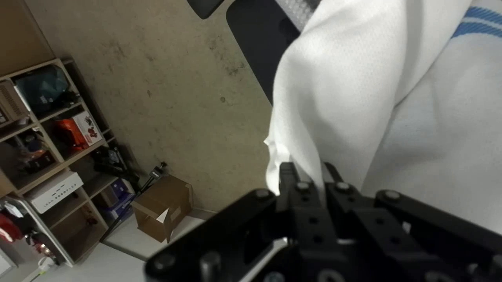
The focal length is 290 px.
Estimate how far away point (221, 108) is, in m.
1.632
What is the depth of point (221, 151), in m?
1.814
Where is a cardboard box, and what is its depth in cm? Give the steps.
Pixel: (164, 192)
Opposite edges: (143, 232), (181, 180)
Apparent size = sqrt((181 - 143)^2 + (232 - 180)^2) = 64 px
Actual size ≈ 49.1 cm
Distance from the camera = focal length * actual size / apparent size = 290 * 49.1 / 64 = 222.5 cm
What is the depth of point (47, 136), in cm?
199.5
